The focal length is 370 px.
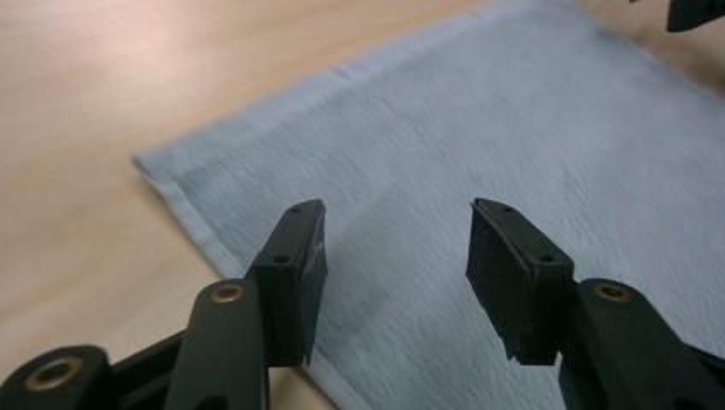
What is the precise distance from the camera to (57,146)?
0.141 metres

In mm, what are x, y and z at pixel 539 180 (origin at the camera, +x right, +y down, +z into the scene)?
(93, -13, 194)

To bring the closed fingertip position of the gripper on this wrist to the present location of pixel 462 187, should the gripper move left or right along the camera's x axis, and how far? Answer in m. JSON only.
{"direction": "right", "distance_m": 0.037}

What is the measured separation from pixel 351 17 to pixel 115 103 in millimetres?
146

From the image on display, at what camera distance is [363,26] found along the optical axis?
0.766 feet

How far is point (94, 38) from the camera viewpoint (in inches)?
6.81

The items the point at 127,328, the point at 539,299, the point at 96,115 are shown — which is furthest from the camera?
the point at 96,115

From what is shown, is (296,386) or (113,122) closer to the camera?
(296,386)

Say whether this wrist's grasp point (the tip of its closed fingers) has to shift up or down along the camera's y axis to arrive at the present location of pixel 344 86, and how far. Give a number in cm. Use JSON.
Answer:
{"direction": "up", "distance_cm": 7.0}

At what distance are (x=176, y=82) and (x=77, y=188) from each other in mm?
66

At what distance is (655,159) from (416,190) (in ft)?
0.554

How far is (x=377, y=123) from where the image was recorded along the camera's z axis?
0.182m

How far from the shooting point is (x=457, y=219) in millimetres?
163

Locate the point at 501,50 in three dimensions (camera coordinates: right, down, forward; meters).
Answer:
(0.097, -0.108, 0.256)

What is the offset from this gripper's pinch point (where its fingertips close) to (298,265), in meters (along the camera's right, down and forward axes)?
(-0.022, 0.005, -0.040)

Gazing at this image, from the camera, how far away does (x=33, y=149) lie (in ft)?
0.451

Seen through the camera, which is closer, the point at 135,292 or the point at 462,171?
the point at 135,292

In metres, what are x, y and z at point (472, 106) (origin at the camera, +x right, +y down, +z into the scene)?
(0.063, -0.057, 0.213)

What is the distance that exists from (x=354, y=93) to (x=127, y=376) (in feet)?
0.528

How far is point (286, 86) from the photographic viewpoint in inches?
7.35

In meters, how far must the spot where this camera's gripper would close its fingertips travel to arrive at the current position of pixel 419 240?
0.043

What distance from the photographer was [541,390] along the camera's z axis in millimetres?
117

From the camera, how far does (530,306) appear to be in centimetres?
7.2

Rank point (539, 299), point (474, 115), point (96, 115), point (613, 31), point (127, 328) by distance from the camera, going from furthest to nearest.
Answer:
point (613, 31) → point (474, 115) → point (96, 115) → point (127, 328) → point (539, 299)

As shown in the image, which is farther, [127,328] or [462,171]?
[462,171]

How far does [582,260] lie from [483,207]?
0.105 m

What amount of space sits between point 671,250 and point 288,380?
0.641 feet
